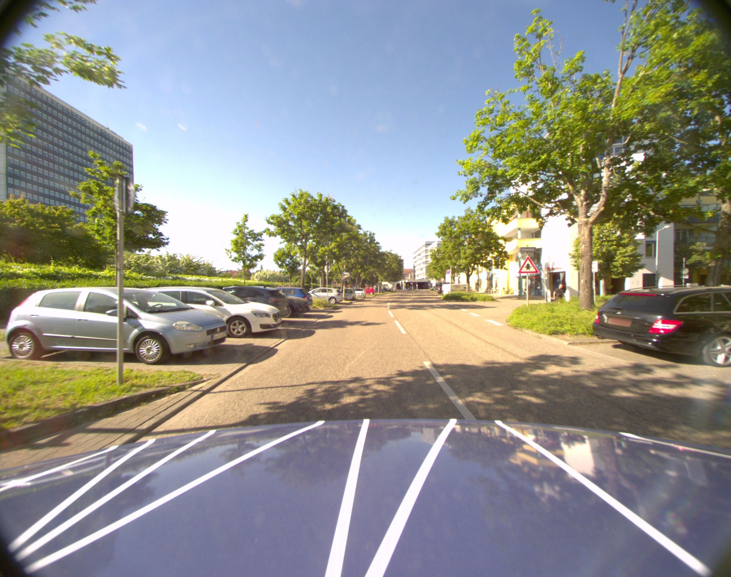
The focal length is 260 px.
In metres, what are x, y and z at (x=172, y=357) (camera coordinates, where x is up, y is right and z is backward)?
(-1.29, -3.81, -5.02)

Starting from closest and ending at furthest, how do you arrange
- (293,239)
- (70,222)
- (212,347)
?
(212,347)
(293,239)
(70,222)

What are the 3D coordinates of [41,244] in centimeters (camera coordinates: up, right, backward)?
(346, -2419, -1905)

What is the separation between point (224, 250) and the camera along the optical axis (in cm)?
1847

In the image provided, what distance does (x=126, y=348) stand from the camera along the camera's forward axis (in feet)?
16.1

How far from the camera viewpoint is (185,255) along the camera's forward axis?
43.7 m

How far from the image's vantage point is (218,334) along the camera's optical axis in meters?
5.94

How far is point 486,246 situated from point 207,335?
29608 millimetres

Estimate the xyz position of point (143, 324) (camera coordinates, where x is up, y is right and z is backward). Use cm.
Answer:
(-65, -438, -503)

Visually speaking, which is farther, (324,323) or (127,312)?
(324,323)

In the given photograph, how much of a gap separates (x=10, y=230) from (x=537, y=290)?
5158 cm

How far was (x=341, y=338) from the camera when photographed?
8.29 meters

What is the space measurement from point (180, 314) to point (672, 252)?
45.4 metres

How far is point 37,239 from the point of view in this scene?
63.3 ft

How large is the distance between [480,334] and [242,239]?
692 inches

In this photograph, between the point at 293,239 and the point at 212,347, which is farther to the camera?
the point at 293,239

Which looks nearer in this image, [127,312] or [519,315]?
[127,312]

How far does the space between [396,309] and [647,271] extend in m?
32.5

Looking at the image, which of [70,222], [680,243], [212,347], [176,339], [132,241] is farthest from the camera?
[680,243]

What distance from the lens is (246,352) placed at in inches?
263

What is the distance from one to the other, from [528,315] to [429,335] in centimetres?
438

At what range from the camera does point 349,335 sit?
28.3 feet

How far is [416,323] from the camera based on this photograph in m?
10.8
